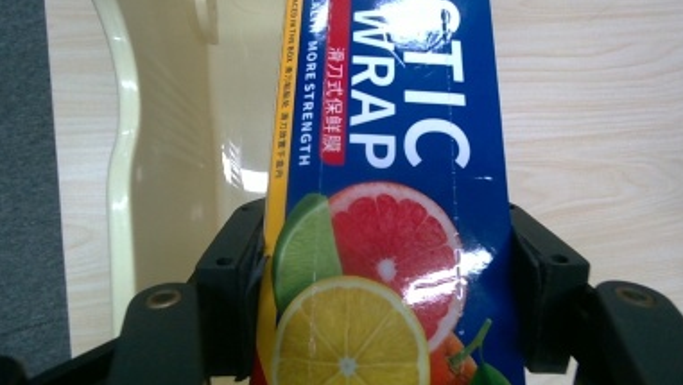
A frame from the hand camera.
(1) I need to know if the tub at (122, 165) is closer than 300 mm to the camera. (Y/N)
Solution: Y
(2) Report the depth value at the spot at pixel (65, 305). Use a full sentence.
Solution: In this image, the depth of the spot at pixel (65, 305) is roughly 933 mm.
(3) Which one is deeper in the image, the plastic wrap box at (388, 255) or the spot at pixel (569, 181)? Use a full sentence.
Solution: Of the spot at pixel (569, 181) and the plastic wrap box at (388, 255), the one with the larger depth is the spot at pixel (569, 181).
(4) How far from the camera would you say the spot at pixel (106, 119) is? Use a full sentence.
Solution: Along the camera's viewing axis, the spot at pixel (106, 119) is 310 mm out.
